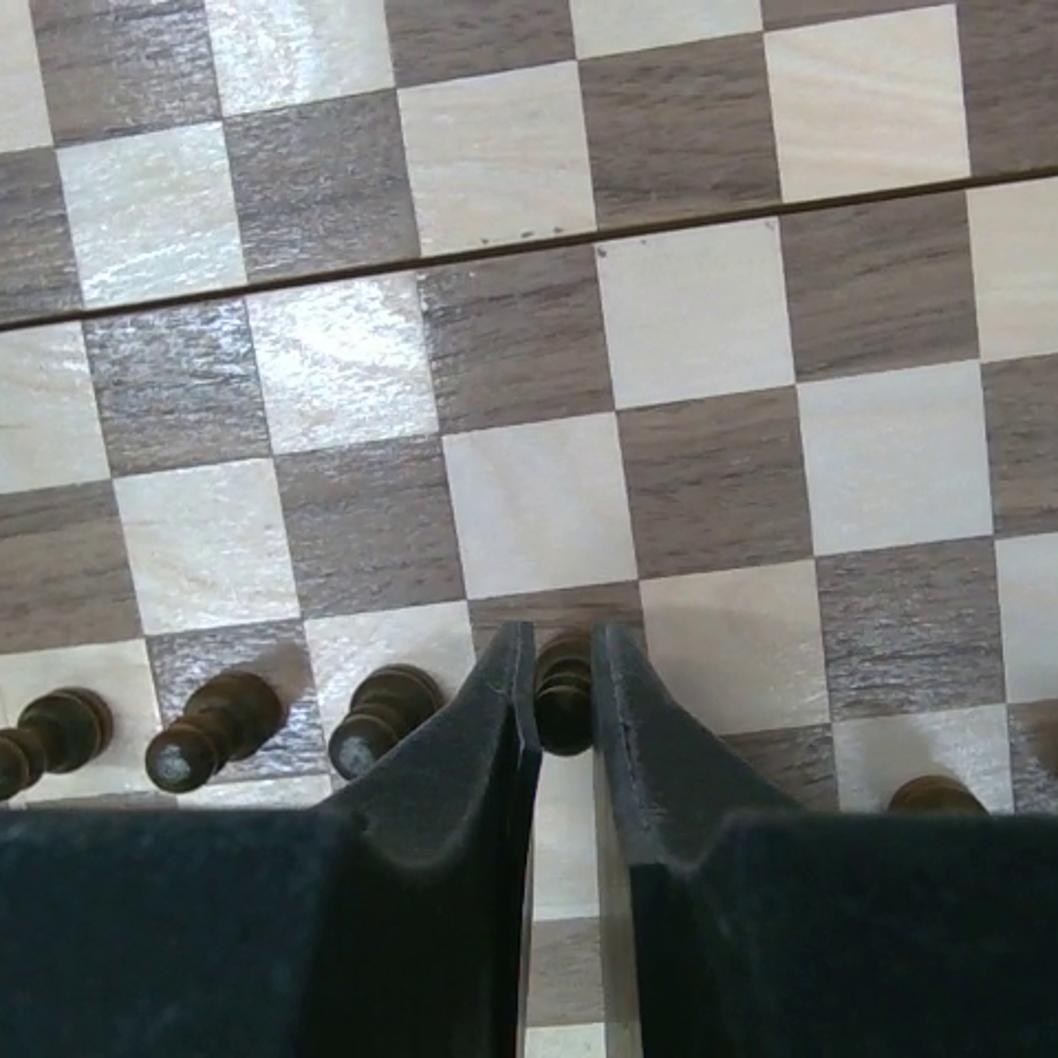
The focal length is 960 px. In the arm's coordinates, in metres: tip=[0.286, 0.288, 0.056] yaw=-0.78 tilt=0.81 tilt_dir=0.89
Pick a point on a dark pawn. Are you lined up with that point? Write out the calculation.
Dark pawn: at (54, 743)
Spot straight below the gripper: (578, 620)
Offset right in the image ~ -0.091 m
Offset up in the image ~ -0.021 m
Image right, in the arm's axes = (cos(yaw), sin(yaw)) = (cos(-0.78), sin(-0.78)) = (0.711, -0.703)
Image up, in the arm's axes = (-sin(yaw), cos(yaw)) = (0.703, 0.711)
Move = offset right * image right + offset up * image up = -0.091 * (0.711, -0.703) + (-0.021) * (0.703, 0.711) = (-0.079, 0.049) m
New position = tip + move = (0.286, 0.288) + (-0.079, 0.049) = (0.207, 0.337) m
Distance to move = sqrt((-0.079)**2 + 0.049**2) = 0.093 m
Lined up (within 0.02 m)? 0.093 >= 0.02, so no
